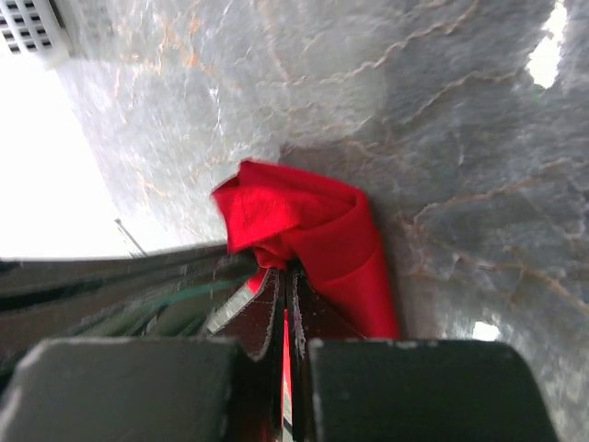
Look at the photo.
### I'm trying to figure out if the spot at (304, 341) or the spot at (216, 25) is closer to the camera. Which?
The spot at (304, 341)

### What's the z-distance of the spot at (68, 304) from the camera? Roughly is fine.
4 inches

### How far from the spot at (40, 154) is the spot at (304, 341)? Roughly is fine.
27 inches

